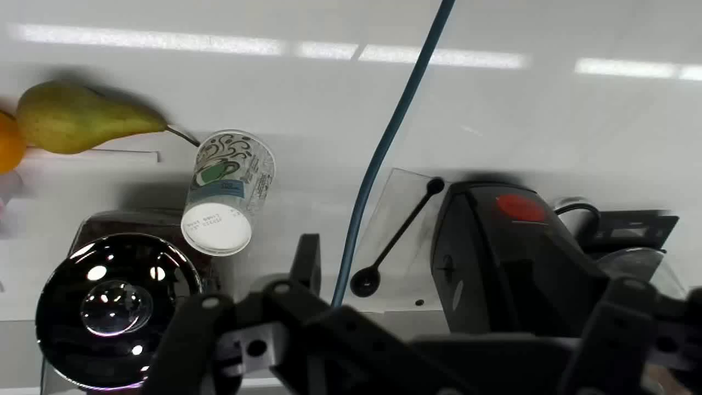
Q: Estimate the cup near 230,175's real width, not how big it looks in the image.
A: Approximately 68 millimeters.
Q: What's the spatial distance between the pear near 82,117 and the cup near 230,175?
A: Approximately 135 millimeters.
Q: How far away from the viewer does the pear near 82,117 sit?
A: Approximately 352 millimeters.
